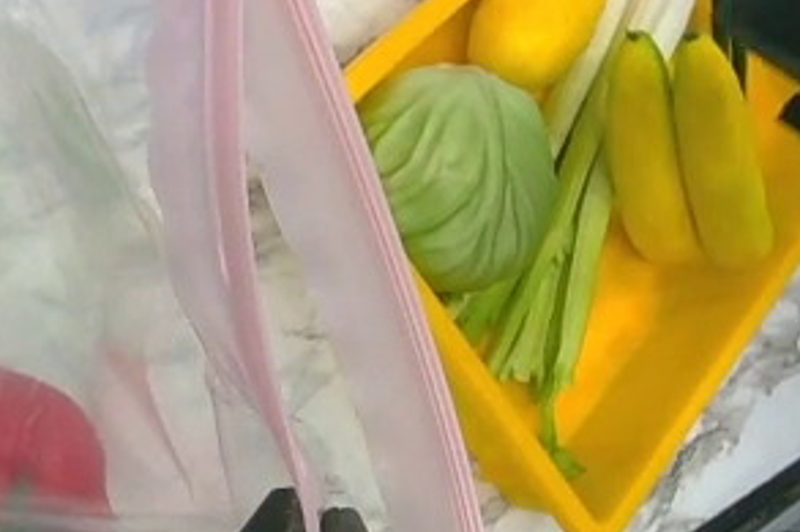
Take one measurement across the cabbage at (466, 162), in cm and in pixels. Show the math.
Real size ≈ 9.3 cm
Edge pixels: (434, 66), (505, 278)
Size in pixels = √((505 - 434)² + (278 - 66)²) = 224 px
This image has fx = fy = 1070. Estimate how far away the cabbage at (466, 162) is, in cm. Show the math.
Depth = focal length · real size / size in pixels = 1070 · 9.3 / 224 = 44.4 cm
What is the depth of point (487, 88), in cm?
44.7
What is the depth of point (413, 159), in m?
0.43
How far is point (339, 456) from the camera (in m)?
0.49
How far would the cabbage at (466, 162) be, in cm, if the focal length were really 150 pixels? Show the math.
Depth = focal length · real size / size in pixels = 150 · 9.3 / 224 = 6.2 cm
